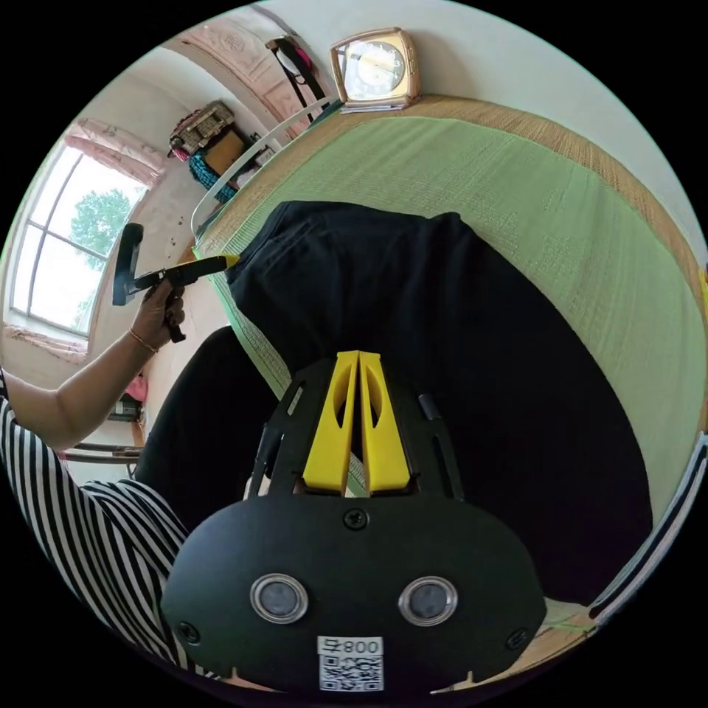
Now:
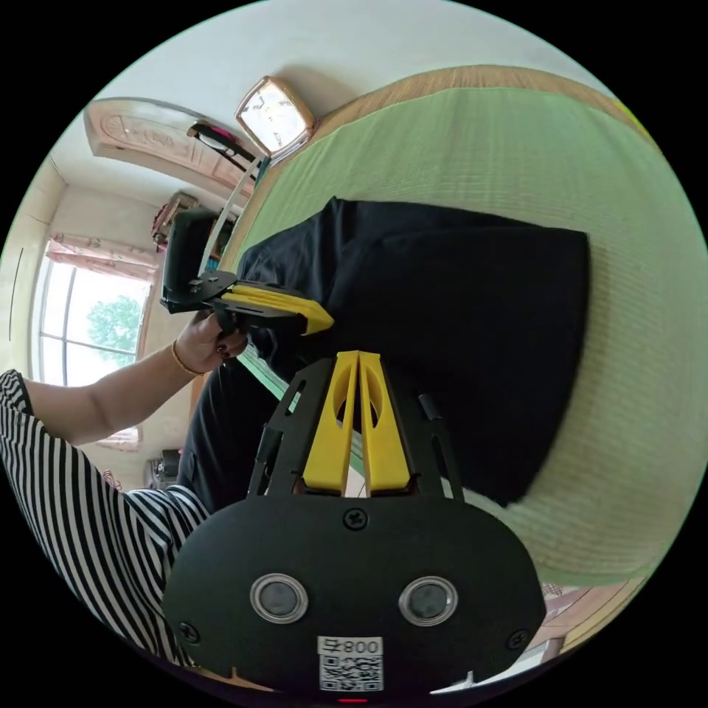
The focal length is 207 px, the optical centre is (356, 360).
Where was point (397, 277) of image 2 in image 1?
[507, 390]
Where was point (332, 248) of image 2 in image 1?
[433, 292]
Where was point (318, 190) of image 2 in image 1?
[412, 184]
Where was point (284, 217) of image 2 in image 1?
[348, 188]
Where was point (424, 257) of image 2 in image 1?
[537, 383]
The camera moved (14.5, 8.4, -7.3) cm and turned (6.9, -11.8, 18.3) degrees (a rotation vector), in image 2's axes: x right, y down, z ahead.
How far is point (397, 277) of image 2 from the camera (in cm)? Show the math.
Same point in image 1: (507, 390)
Lens distortion: too large to triangulate
Estimated depth ≈ 21.3 cm
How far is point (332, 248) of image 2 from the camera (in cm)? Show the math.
Same point in image 1: (433, 292)
Lens distortion: too large to triangulate
Estimated depth ≈ 28.7 cm
